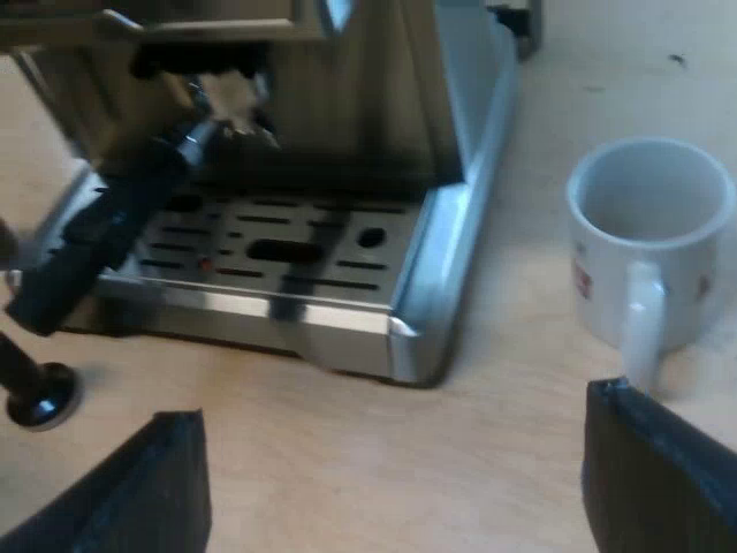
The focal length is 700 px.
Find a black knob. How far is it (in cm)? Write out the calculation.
Position in the image: (35, 391)
Endpoints: (13, 420), (41, 364)
Size in the image = √((41 − 13)² + (420 − 364)²) = 63 px
True size ≈ 4.3 cm
Distance = focal length × true size ÷ size in the image = 700 × 4.3 ÷ 63 = 47.8 cm
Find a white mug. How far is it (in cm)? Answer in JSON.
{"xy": [651, 230], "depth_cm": 43.2}
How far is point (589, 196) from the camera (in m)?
0.403
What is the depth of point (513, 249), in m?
0.493
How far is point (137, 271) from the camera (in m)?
0.480
